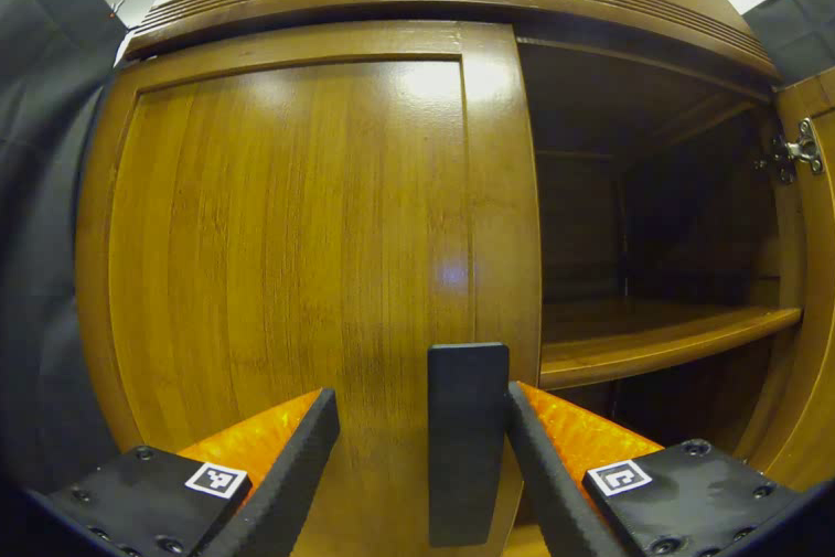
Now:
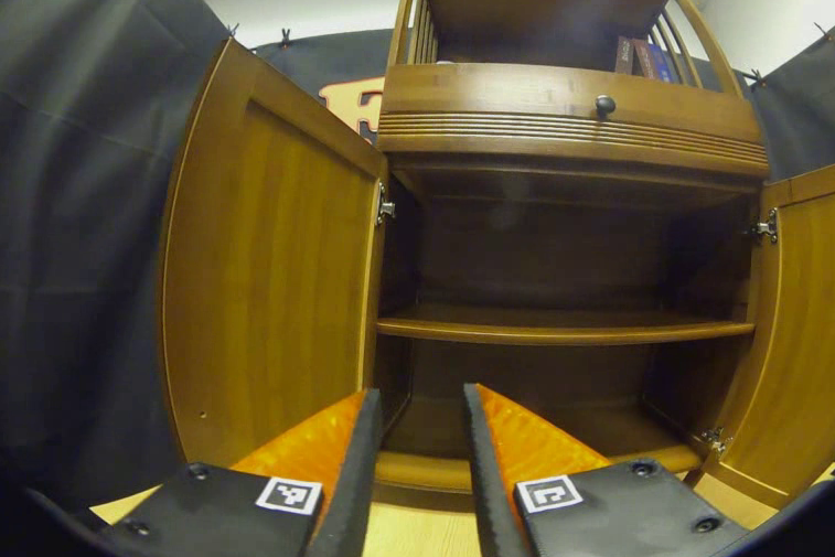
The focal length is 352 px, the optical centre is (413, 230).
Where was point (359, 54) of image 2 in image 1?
hidden
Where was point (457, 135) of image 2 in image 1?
[234, 5]
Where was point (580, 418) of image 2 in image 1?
hidden
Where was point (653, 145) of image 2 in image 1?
[598, 0]
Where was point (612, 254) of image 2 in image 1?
[548, 224]
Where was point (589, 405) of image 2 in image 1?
hidden
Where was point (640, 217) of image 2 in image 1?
[582, 172]
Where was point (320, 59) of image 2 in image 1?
hidden
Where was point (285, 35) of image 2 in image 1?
hidden
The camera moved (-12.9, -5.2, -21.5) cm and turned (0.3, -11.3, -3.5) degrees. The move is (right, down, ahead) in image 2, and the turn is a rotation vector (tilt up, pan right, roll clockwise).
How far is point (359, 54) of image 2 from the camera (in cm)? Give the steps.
In image 1: hidden, so can't triangulate
Depth ~ 105.1 cm
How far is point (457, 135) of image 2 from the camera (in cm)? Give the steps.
In image 1: (234, 5)
Lens distortion: too large to triangulate
Depth ~ 40.9 cm
